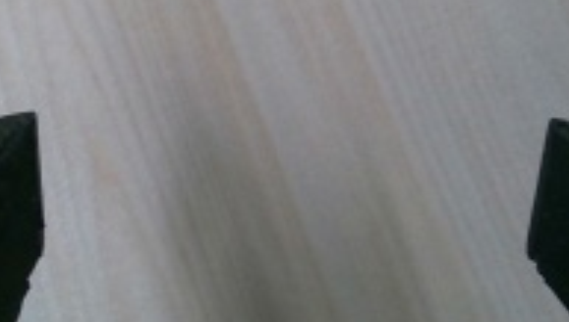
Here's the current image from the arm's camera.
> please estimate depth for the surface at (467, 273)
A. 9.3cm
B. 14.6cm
B
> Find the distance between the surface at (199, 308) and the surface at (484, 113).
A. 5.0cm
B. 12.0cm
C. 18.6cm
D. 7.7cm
D
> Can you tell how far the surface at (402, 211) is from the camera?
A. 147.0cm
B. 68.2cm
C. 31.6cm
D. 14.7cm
D
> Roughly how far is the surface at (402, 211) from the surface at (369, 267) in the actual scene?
1.4cm
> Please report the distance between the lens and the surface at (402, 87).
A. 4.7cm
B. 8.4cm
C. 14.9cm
C
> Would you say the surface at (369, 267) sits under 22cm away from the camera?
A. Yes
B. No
A
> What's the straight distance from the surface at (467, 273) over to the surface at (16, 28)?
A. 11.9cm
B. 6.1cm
A
